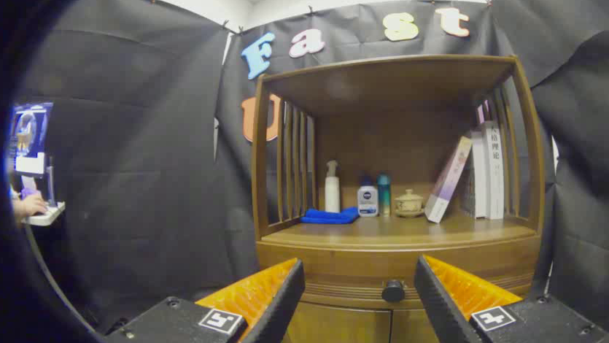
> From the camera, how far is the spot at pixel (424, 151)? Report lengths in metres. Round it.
Depth: 0.69 m.
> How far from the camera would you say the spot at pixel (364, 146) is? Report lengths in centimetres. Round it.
Its depth is about 78 cm.
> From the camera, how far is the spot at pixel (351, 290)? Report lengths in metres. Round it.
0.39 m.
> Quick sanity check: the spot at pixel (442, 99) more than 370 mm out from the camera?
yes
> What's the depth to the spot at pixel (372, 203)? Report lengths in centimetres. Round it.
72 cm from the camera.
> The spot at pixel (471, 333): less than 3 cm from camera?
no
